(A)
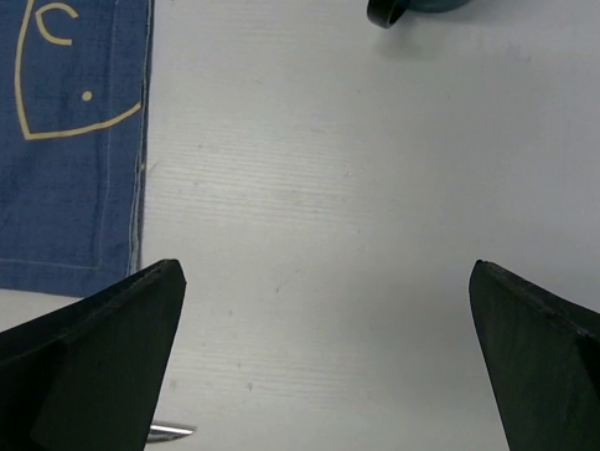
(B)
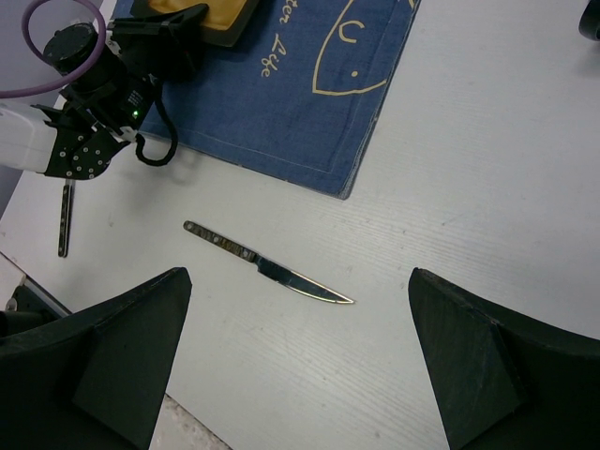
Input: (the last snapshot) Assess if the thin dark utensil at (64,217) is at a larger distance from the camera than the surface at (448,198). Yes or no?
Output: yes
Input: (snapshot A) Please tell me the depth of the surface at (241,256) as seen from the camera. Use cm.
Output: 33.1 centimetres
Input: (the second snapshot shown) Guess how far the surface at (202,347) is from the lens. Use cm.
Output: 40.7 centimetres
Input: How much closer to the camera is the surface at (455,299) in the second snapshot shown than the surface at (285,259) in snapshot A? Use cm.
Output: 22.4 centimetres
